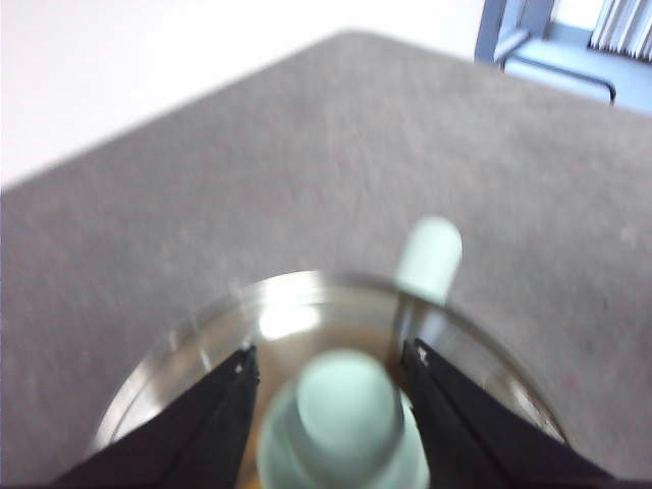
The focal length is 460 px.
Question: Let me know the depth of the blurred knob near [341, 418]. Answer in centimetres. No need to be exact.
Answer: 12cm

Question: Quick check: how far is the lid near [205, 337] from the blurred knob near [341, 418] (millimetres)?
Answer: 86mm

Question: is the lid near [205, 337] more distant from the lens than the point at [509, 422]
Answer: yep

